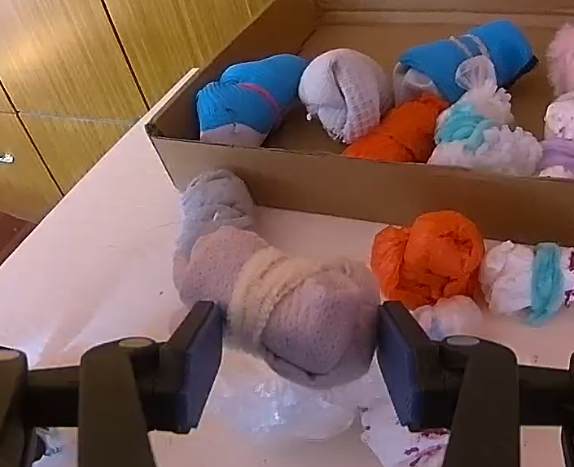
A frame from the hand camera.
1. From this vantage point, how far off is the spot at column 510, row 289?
Its depth is about 0.216 meters.
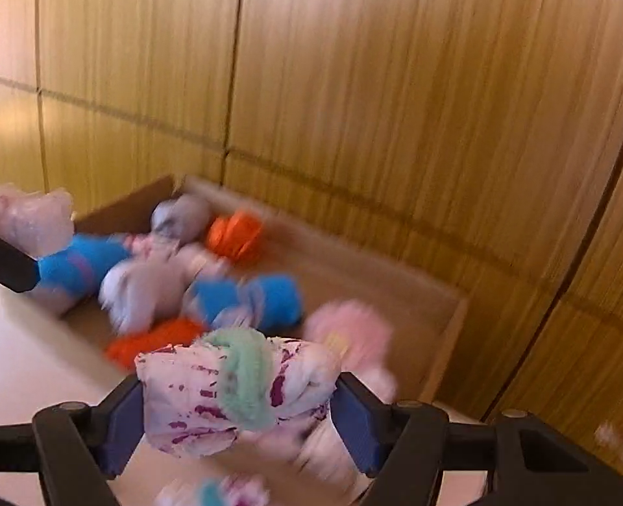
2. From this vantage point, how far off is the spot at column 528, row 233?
Its depth is about 0.336 meters.
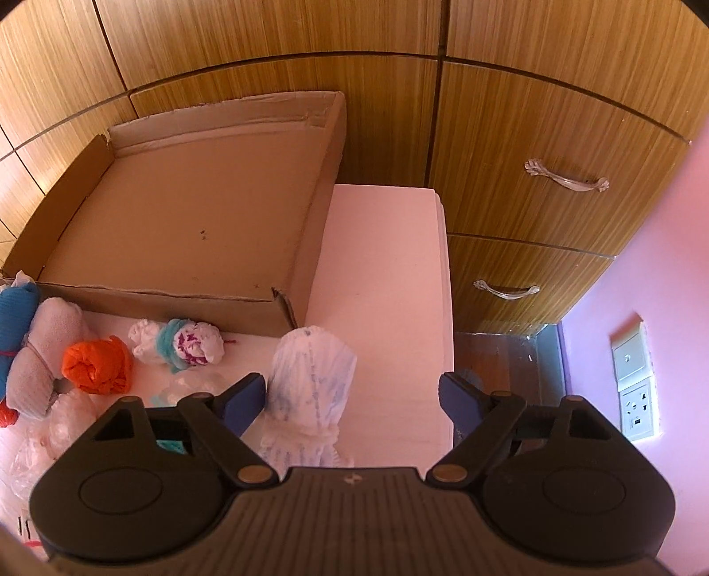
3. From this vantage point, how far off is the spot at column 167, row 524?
Its depth is about 0.037 meters.
